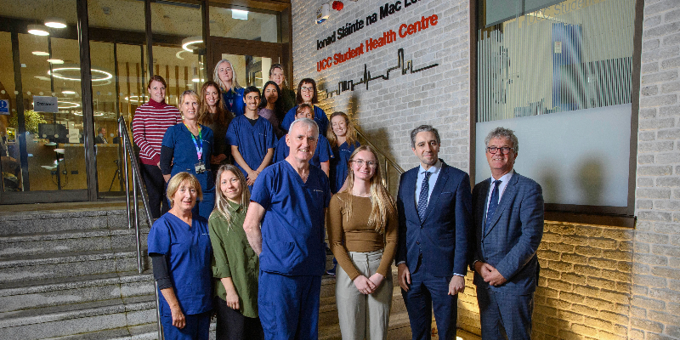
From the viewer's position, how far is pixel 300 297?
218 cm

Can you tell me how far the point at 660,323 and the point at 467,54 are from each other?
2639 millimetres

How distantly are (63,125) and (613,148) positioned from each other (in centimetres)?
633

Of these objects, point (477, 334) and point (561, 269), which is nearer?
point (561, 269)

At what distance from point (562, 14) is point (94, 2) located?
6.11m

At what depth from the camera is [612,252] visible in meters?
3.03

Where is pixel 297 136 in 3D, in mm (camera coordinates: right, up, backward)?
(-210, 164, -2170)

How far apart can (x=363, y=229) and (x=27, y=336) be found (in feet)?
8.04

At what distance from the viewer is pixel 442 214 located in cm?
246

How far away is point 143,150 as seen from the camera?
3729 millimetres

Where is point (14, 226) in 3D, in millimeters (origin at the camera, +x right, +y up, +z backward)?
(-2818, -490, -3848)

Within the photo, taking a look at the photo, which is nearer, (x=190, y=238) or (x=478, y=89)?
(x=190, y=238)

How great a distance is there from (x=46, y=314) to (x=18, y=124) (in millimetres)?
3790

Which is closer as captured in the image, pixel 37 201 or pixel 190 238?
pixel 190 238

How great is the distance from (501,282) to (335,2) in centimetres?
517

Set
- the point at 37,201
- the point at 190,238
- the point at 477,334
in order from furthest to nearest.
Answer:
the point at 37,201, the point at 477,334, the point at 190,238

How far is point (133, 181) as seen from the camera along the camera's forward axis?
12.3ft

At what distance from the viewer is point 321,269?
2.24 meters

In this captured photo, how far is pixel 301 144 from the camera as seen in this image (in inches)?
85.3

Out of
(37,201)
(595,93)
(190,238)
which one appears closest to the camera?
(190,238)

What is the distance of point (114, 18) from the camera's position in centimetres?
650

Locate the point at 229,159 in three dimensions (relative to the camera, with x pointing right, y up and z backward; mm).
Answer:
(-1017, 97, -4070)

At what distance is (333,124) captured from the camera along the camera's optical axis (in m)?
4.19
